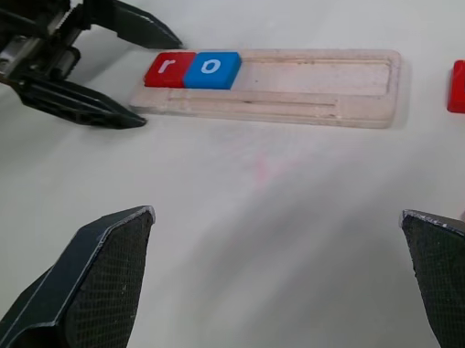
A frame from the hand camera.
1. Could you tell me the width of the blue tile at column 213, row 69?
0.034 metres
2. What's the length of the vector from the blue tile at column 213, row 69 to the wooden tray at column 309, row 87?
They're about 0.065 metres apart.
